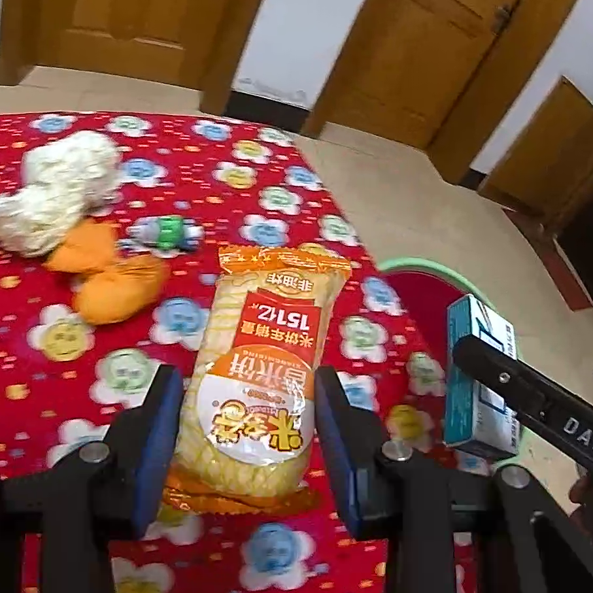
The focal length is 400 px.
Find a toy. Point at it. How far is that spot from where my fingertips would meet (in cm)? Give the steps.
Where the fingertips would meet: at (251, 377), depth ≈ 13.1 cm
Toy: at (156, 231), depth ≈ 26.2 cm
Ahead = object depth - fingertip depth = 26.2 - 13.1 = 13.1 cm
Right of the fingertips ≈ -6.3 cm
Down from the fingertips ≈ -6.2 cm
Straight-line distance = √(ahead² + right² + down²) = √(13.1² + (-6.3)² + (-6.2)²) = 15.8 cm
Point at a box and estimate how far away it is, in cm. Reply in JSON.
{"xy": [483, 426], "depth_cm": 16.7}
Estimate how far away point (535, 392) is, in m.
0.128
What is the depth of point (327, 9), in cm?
124.6
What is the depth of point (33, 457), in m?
0.159
